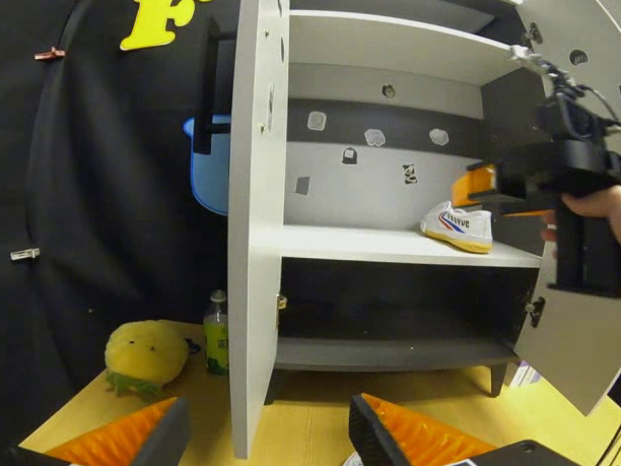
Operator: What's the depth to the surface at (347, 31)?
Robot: 49.5 centimetres.
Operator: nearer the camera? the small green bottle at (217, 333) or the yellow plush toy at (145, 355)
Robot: The yellow plush toy.
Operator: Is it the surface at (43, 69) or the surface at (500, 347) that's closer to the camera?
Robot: The surface at (500, 347).
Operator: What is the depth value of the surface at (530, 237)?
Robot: 50.6 centimetres.
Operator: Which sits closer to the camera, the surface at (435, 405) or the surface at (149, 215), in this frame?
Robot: The surface at (435, 405).
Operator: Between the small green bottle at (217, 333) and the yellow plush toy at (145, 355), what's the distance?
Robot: 15.3 centimetres.
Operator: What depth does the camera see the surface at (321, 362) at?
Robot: 45.0 centimetres.
